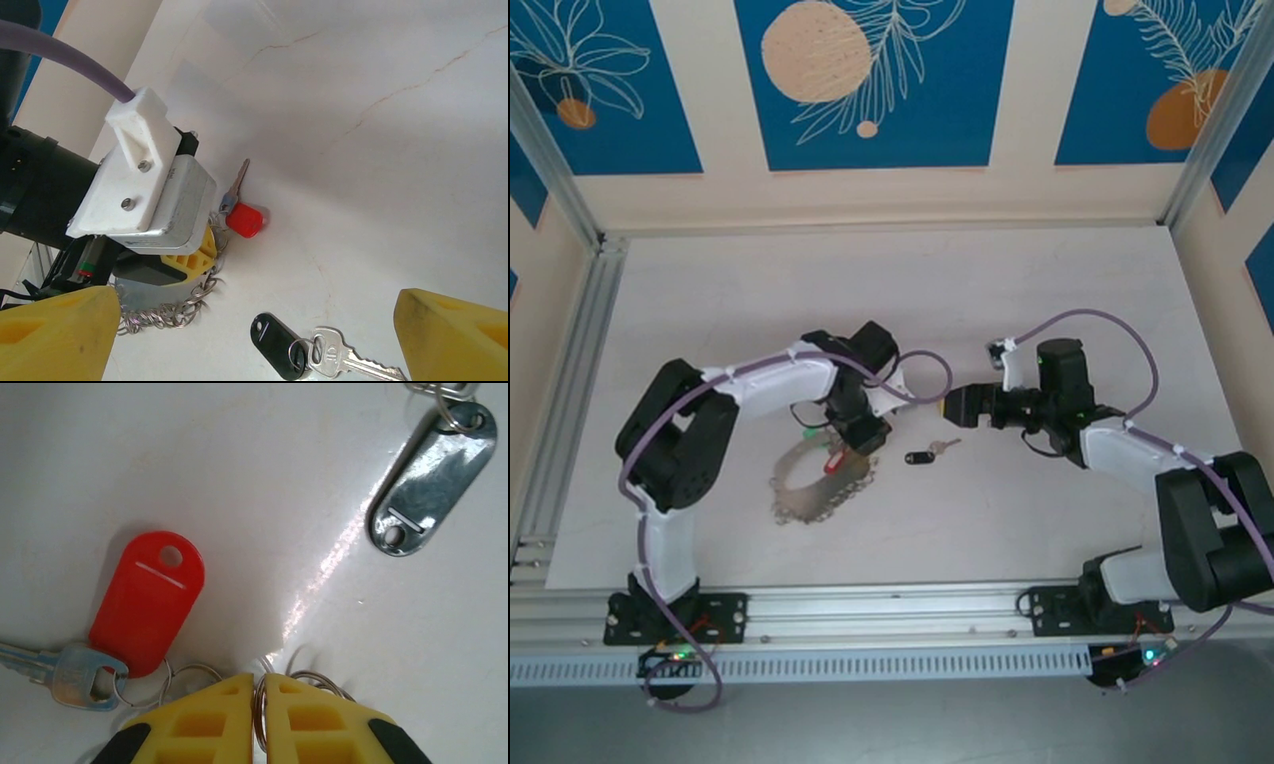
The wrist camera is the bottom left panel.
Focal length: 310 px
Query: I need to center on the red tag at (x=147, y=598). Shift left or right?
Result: Confirmed: left.
